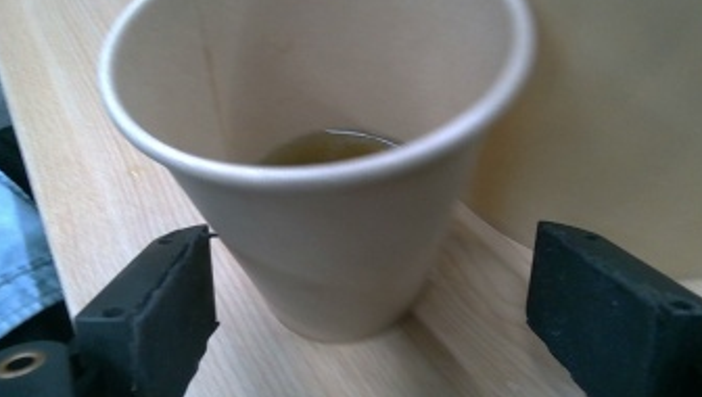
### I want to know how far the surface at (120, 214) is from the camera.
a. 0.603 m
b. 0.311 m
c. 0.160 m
c

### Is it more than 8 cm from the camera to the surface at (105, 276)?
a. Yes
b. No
a

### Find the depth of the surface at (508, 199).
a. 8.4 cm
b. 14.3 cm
b

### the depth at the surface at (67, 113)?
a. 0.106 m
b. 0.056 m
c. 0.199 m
c

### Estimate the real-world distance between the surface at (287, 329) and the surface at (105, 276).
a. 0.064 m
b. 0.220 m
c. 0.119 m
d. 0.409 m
a

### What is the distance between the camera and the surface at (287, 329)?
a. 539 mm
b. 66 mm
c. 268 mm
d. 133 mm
d

